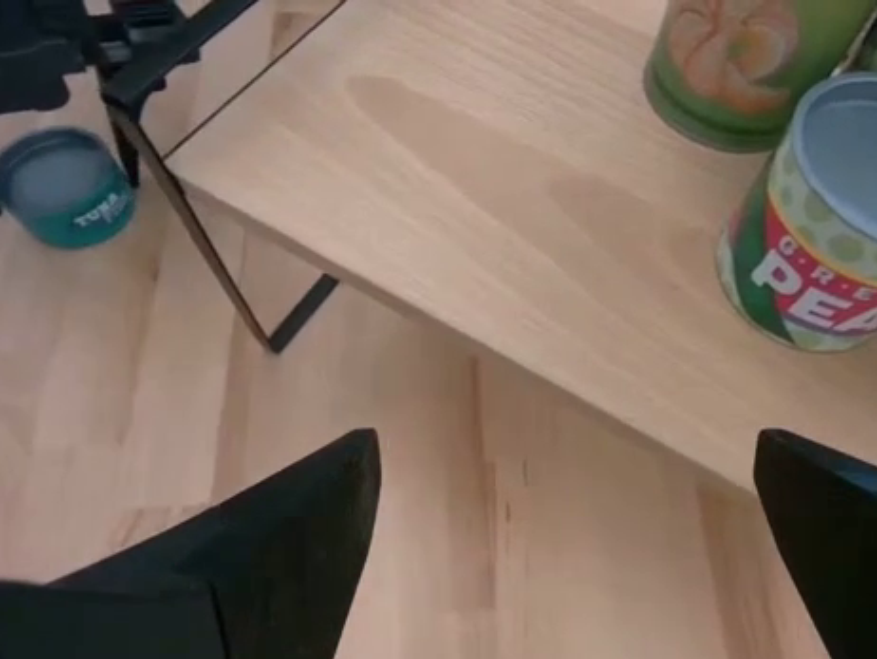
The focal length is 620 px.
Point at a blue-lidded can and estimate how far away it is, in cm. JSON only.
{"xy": [57, 181], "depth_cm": 34.4}
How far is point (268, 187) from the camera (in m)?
0.212
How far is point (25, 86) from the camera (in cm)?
26.1
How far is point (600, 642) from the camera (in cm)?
29.0
